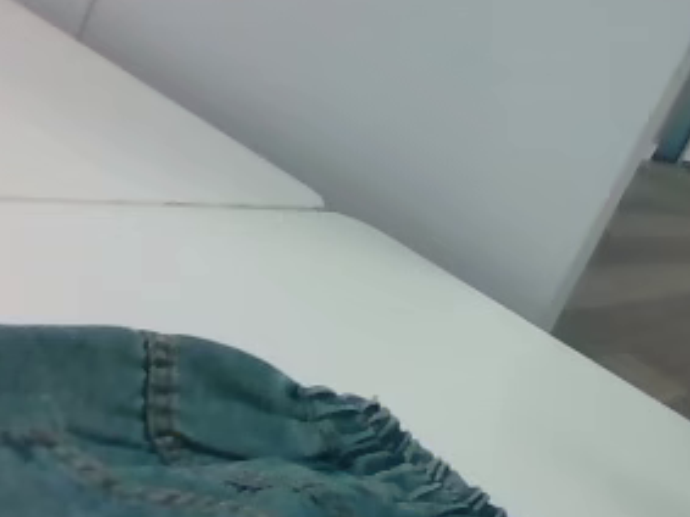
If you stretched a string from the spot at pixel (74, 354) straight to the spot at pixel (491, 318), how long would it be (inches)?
15.6 inches
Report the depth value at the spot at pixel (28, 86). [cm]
83.0 centimeters
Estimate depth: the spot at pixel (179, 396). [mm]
455 millimeters
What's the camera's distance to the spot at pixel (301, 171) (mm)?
967 millimeters
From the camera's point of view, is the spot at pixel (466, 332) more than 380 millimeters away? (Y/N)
Y
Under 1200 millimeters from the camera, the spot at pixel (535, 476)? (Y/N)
Y
